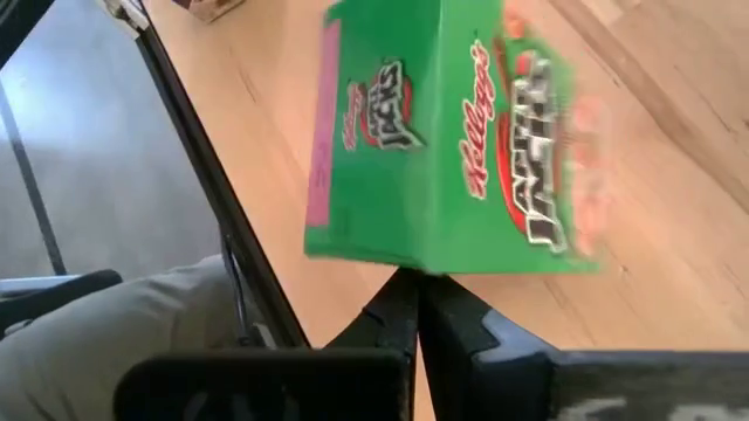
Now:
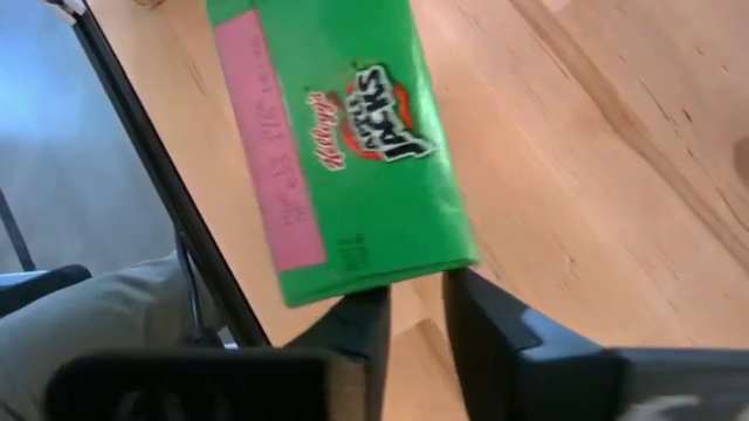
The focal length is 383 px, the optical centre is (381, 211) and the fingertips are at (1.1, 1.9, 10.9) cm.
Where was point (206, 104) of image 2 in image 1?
[259, 111]
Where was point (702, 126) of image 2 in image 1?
out of view
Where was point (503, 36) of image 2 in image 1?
[552, 46]
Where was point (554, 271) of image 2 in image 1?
[607, 280]
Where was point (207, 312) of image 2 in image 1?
[250, 312]
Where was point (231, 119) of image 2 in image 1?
[281, 126]
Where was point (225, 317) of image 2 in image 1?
[266, 317]
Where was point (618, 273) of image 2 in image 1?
[675, 284]
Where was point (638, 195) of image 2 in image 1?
[695, 204]
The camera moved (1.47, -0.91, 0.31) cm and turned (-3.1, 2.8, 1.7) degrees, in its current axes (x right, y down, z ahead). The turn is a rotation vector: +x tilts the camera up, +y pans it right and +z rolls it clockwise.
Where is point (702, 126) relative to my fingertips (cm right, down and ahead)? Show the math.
Same point in image 1: out of view, so can't triangulate
Estimated depth ≈ 16.0 cm
Right of the camera ≈ 13.6 cm
Down from the camera ≈ -3.6 cm
From the fingertips = (right, down, depth) - fingertips = (13.6, -3.6, 16.0) - (1.1, 1.9, 10.9) = (12.5, -5.5, 5.1) cm
If I closed now, would that point be between the fingertips? no
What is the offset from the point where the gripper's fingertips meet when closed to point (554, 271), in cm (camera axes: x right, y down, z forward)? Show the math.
Same point in image 1: (607, 280)
Lens distortion: small
Corrected for the turn = (607, 280) rotated by (3.1, -2.8, -1.7) degrees = (582, 251)
Disparity in x = 582 - 554 = 28 px
Pixels from centre = 582 - 381 = 201 px
Depth = (focal length × move right - pixels from centre × move ahead) / disparity = (383 × 1.47 - 201 × 0.31) / 28 = (563.01 - 62.31) / 28 = 500.7 / 28 = 17.9 cm
Right of the camera = (x - centre x) × depth / focal length = (554 - 381) × 17.9 / 383 = 8.1 cm
Down from the camera = (y - centre y) × depth / focal length = (271 - 211) × 17.9 / 383 = 2.8 cm
From the fingertips = (right, down, depth) - fingertips = (8.1, 2.8, 17.9) - (1.1, 1.9, 10.9) = (7.0, 0.9, 7.0) cm
If I closed now, would that point be between the fingertips? no
